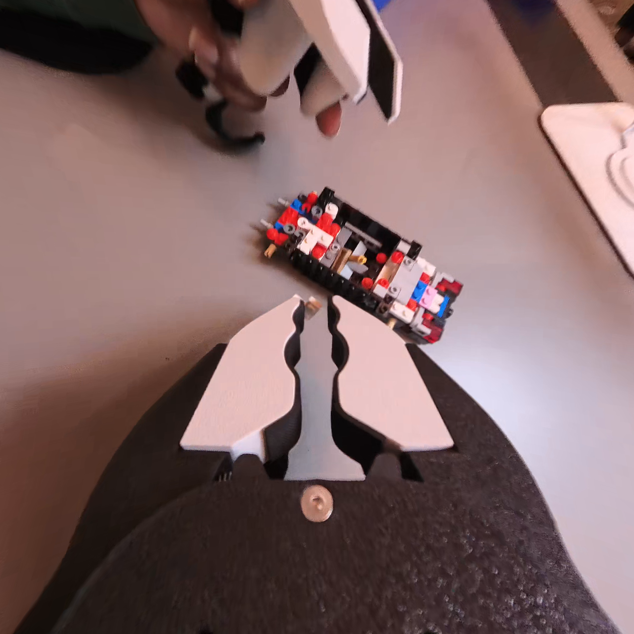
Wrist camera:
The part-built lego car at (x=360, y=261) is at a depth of 17.9 cm.
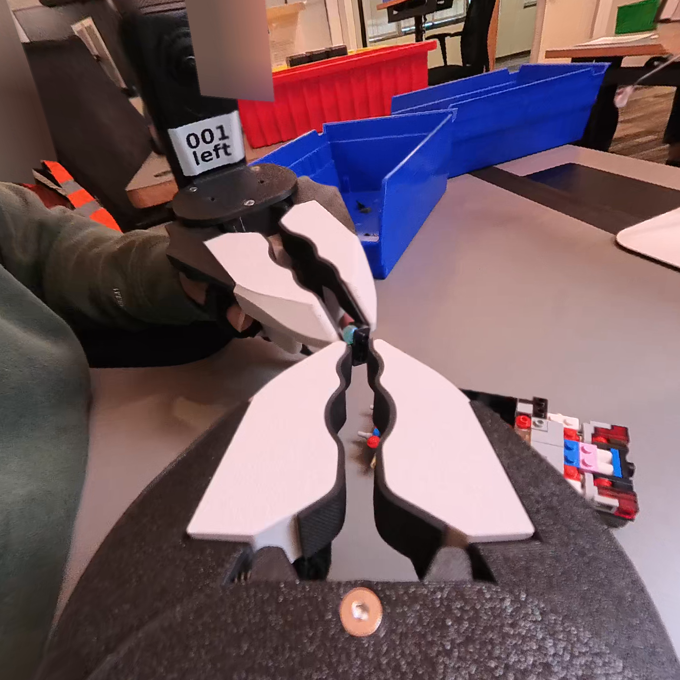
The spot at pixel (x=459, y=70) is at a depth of 324.6 cm.
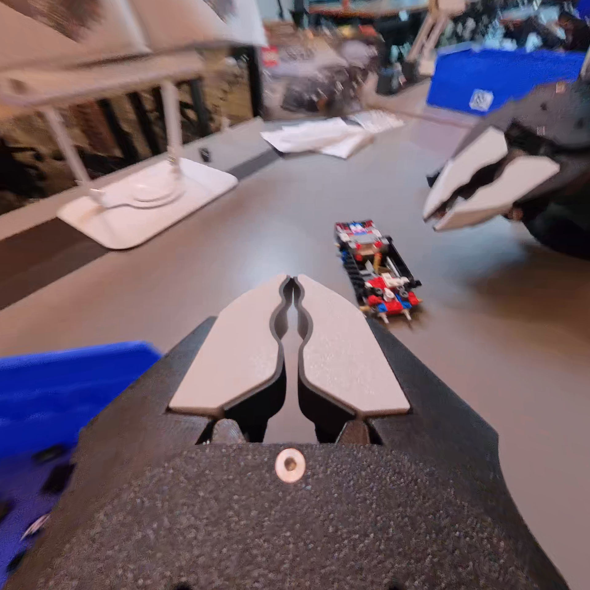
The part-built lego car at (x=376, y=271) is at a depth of 27.1 cm.
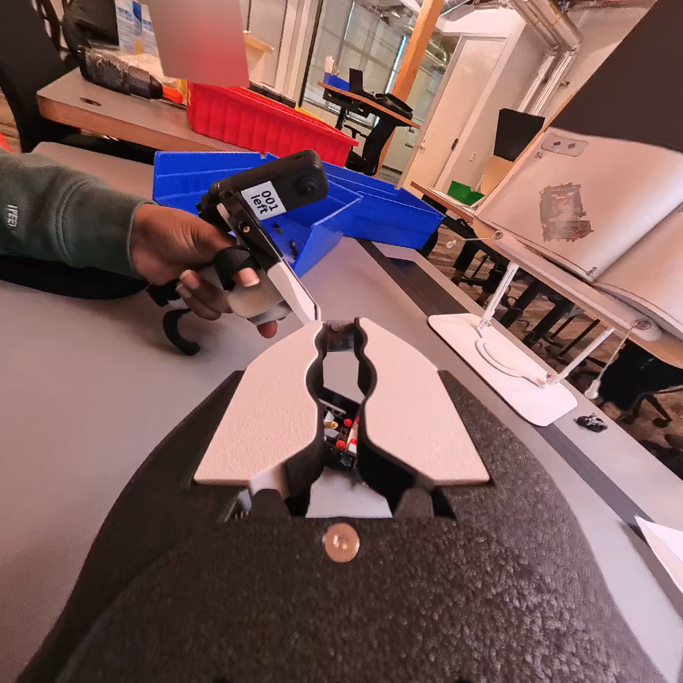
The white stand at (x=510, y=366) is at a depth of 44.5 cm.
